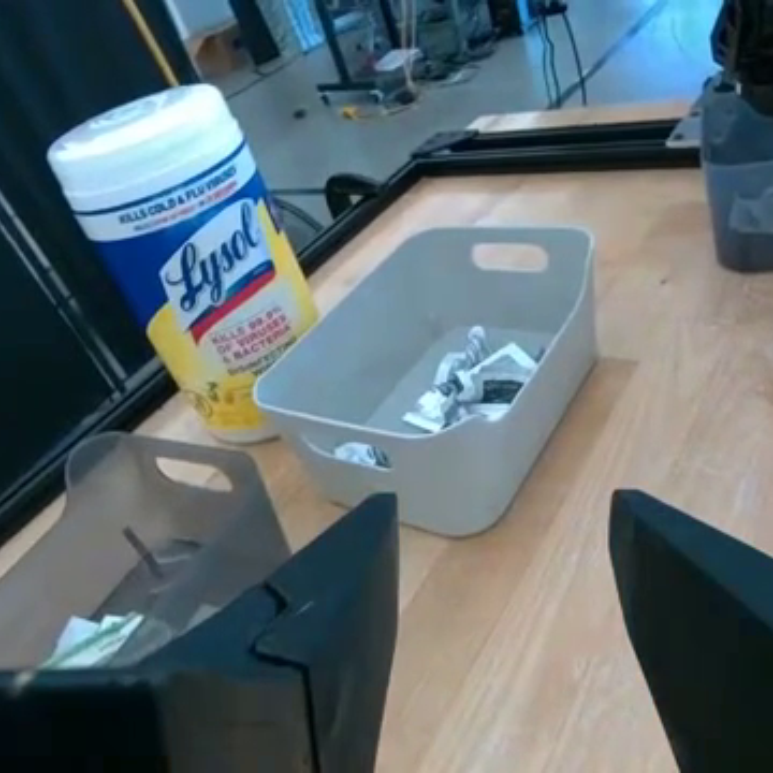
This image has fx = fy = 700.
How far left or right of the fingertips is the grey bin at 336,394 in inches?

2.9 left

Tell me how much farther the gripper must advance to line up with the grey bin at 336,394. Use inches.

12.3

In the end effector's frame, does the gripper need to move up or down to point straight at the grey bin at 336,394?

down

